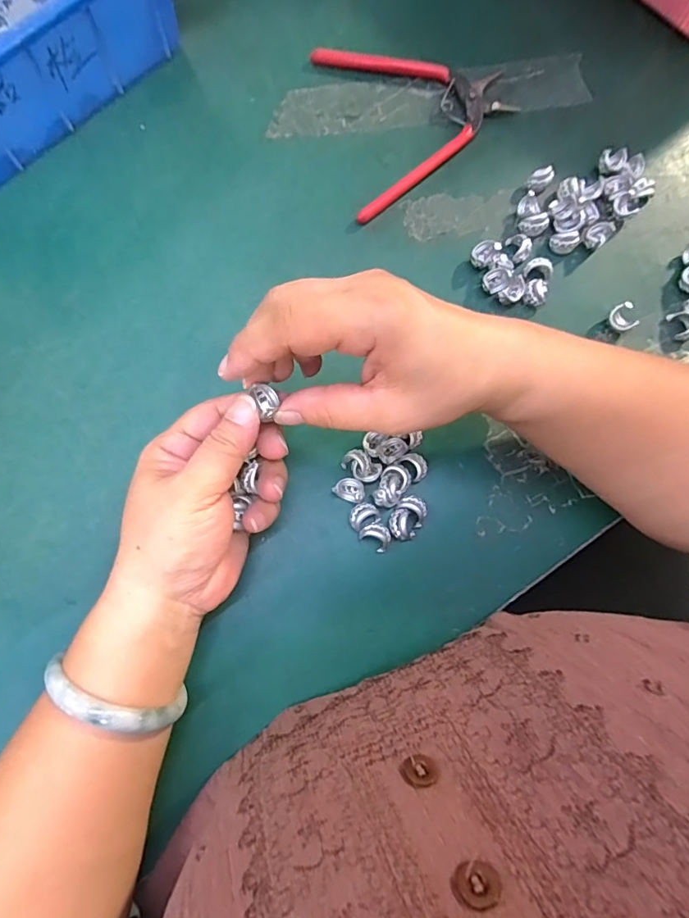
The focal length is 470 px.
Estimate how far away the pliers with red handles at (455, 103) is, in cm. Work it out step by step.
Edges: (310, 54), (518, 110)
Actual span: about 15.3 cm
Span in the image = sqrt((518 - 310)^2 + (110 - 54)^2) = 215 px
Distance = focal length * actual span / span in the image = 470 * 15.3 / 215 = 33.4 cm
